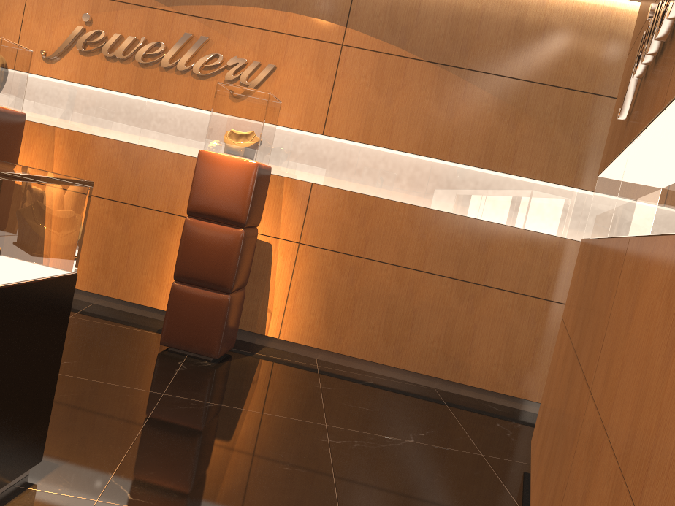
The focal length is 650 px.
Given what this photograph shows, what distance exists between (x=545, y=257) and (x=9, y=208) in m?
4.15

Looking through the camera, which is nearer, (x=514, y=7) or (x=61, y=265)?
(x=61, y=265)

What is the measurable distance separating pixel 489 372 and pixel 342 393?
136cm

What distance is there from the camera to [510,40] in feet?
16.8

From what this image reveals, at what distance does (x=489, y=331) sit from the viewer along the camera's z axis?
208 inches

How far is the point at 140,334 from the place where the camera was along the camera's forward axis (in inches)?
200

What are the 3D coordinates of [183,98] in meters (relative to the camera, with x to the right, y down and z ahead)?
(-1.30, -1.30, 5.45)

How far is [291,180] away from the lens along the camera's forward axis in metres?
5.39

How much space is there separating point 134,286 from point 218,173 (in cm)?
159

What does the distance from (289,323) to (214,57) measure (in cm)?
232

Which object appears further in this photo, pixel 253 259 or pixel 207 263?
pixel 253 259

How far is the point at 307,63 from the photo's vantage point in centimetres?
532

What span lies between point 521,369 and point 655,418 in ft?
13.9

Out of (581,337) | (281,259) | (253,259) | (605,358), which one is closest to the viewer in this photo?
(605,358)

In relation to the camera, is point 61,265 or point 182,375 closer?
point 61,265

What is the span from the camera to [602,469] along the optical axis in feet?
5.18

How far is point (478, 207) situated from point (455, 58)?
47.8 inches

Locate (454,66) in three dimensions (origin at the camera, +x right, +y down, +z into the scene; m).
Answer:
(0.94, -1.50, 5.20)

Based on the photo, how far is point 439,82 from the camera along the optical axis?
521 centimetres

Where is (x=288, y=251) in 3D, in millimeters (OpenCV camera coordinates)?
(-408, -13, 5430)

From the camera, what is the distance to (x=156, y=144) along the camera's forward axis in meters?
5.51

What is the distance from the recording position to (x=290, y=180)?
212 inches

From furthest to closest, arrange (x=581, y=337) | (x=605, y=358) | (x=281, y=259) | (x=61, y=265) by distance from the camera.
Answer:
1. (x=281, y=259)
2. (x=581, y=337)
3. (x=61, y=265)
4. (x=605, y=358)
